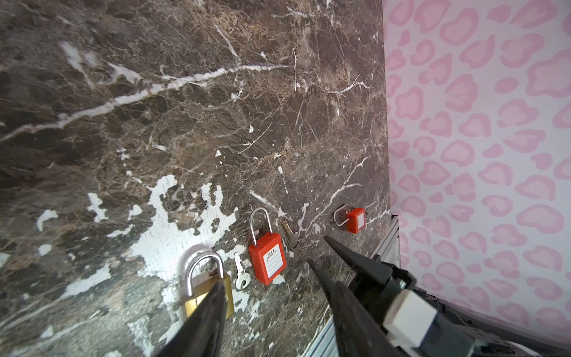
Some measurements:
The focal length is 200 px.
Looking at the small silver key at 242,280 and the red padlock at 355,216, the one closer to the robot's fingers is the small silver key.
The gap from the gripper tips to the silver shackle at 260,208 is around 15.0 cm.
